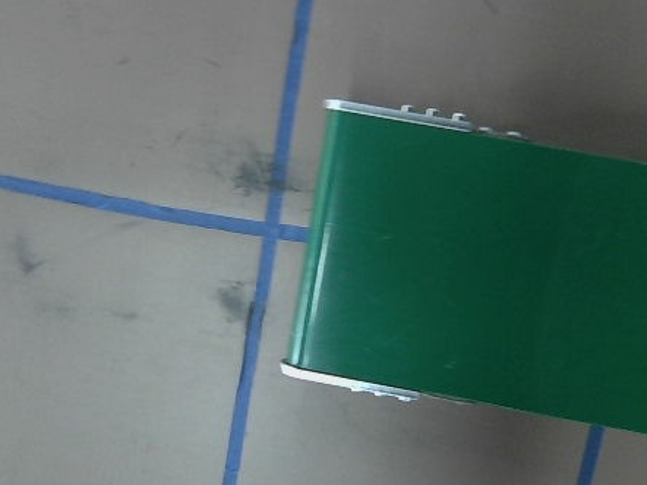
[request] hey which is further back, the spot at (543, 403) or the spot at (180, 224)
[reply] The spot at (180, 224).
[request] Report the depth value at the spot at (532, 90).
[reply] 44.4 centimetres.
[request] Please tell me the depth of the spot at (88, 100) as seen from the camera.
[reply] 45.6 centimetres.
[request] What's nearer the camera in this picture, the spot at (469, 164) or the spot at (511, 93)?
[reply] The spot at (469, 164).
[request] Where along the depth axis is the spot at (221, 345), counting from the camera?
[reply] 46.7 centimetres.
